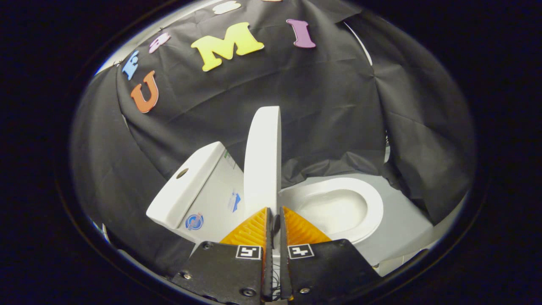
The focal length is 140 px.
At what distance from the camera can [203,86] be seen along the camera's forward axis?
65.1cm

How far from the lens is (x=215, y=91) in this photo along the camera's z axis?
0.691 meters

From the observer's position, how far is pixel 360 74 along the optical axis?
0.592 metres

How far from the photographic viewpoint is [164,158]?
34.13 inches

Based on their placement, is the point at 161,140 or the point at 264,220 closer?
the point at 264,220

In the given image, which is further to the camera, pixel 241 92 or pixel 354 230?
pixel 241 92

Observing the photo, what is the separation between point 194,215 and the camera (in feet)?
0.728

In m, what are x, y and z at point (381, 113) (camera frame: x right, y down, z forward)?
(0.759, -0.336, 0.703)

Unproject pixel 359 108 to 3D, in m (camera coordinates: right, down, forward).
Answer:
(0.582, -0.365, 0.757)

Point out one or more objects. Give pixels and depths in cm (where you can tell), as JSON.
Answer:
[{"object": "pale grey floor", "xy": [402, 228]}, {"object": "open bowl", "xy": [334, 207]}, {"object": "white toilet lid", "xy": [262, 161]}, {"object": "tank", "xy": [190, 186], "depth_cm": 24.8}]

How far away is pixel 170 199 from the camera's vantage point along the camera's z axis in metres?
0.200

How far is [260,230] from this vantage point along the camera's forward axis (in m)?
0.092

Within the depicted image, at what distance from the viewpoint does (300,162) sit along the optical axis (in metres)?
1.101

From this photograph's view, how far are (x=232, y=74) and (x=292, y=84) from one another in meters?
0.366

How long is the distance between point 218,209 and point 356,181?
1.508 feet

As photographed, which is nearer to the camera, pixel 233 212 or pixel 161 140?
pixel 233 212

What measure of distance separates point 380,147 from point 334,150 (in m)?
0.414

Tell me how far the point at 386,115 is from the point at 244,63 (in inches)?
38.93
